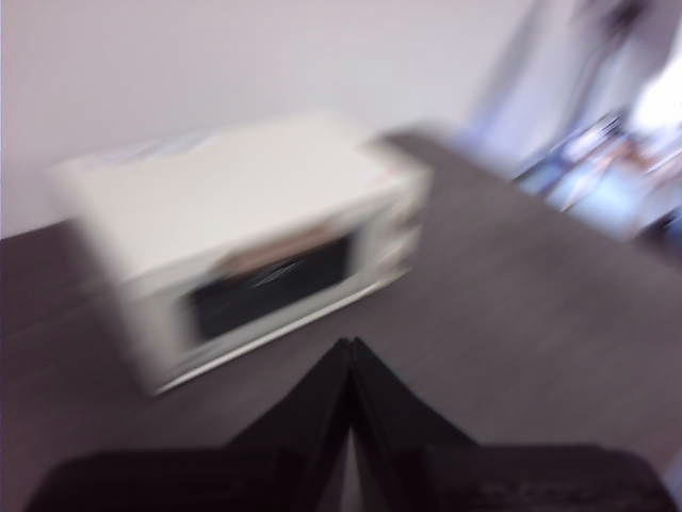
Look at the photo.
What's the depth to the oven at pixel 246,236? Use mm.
About 475 millimeters from the camera.
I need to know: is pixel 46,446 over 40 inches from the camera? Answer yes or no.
no
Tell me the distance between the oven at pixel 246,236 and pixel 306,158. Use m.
Somewhere around 0.175 meters.
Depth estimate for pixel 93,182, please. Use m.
Its depth is about 0.512 meters.
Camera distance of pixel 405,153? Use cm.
108.6 centimeters from the camera.
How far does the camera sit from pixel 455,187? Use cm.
Estimated at 99.4 centimeters.
